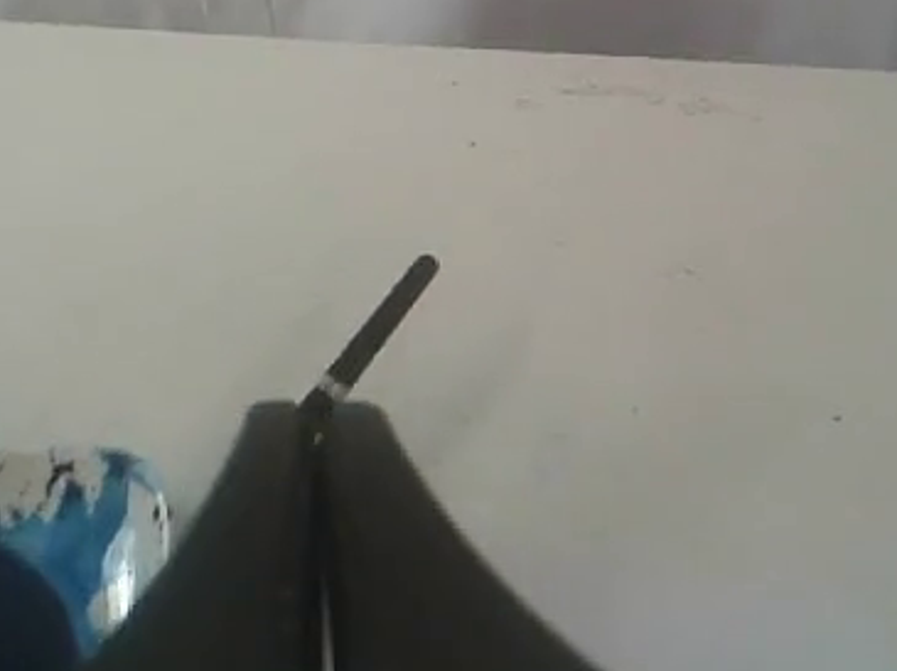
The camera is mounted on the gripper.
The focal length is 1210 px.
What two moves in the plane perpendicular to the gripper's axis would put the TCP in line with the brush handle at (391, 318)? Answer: The gripper should go 33 mm right and 104 mm down.
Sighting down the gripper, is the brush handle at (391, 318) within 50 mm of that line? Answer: No.
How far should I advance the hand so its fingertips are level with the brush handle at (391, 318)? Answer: 243 mm ahead.
